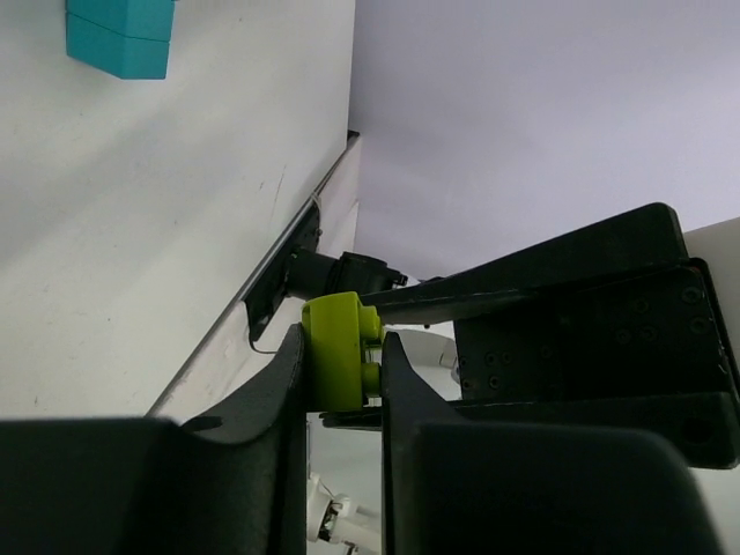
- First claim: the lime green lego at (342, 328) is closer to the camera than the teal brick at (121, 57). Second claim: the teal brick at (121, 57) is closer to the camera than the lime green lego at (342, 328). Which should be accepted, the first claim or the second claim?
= the first claim
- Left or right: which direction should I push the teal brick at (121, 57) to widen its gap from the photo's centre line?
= left
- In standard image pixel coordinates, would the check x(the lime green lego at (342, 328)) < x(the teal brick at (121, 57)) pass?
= no
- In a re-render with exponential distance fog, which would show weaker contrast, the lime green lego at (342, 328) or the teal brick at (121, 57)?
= the teal brick
